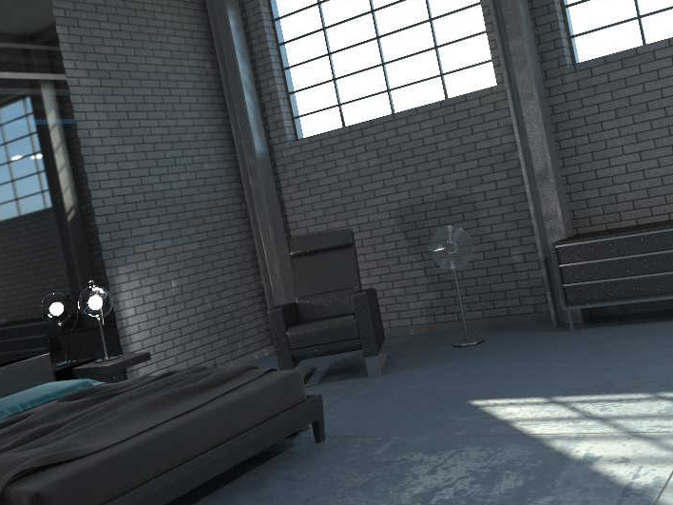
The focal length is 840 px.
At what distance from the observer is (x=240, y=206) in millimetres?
8309

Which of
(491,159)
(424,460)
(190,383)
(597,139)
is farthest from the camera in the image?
(491,159)

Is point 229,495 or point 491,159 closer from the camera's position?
point 229,495

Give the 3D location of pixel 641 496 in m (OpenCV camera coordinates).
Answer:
(1.10, 0.88, 3.13)

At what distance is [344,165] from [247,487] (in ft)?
14.2

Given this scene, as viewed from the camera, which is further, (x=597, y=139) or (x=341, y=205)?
(x=341, y=205)

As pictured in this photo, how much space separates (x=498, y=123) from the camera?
7100 millimetres

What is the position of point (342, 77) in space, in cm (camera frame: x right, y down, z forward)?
(6, -168, 804)

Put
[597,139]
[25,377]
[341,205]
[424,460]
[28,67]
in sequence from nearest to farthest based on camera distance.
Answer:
[424,460] → [25,377] → [28,67] → [597,139] → [341,205]

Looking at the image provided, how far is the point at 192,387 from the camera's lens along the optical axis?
439cm

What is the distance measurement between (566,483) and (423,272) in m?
4.35

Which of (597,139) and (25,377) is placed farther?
(597,139)

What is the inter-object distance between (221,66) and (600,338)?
14.5 ft

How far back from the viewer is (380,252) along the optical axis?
25.9 ft

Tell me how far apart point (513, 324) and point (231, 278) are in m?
2.65

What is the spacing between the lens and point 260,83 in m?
8.34

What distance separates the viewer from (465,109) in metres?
7.24

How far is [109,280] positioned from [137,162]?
3.62 feet

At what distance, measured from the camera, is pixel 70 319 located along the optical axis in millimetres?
6232

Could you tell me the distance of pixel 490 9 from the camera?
6684mm

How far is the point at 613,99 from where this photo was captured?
6588mm

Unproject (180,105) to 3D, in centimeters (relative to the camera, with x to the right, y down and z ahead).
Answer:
(-146, -138, 778)

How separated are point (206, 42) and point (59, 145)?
240 cm
